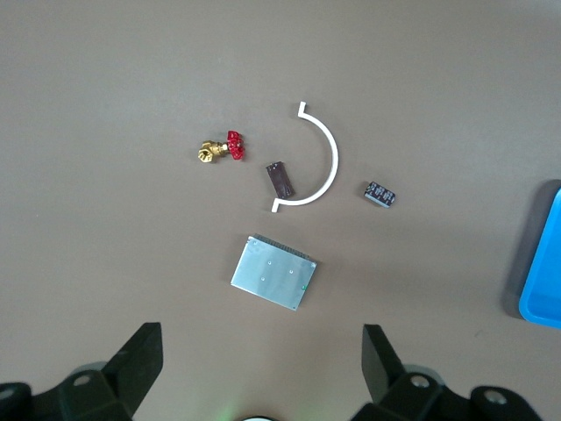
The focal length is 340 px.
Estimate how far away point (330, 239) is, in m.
0.636
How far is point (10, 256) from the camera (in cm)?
67.1
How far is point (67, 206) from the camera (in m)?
0.651
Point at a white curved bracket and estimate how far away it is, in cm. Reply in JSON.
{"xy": [302, 114], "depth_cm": 58.2}
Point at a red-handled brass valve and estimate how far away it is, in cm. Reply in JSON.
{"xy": [211, 149], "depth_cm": 59.0}
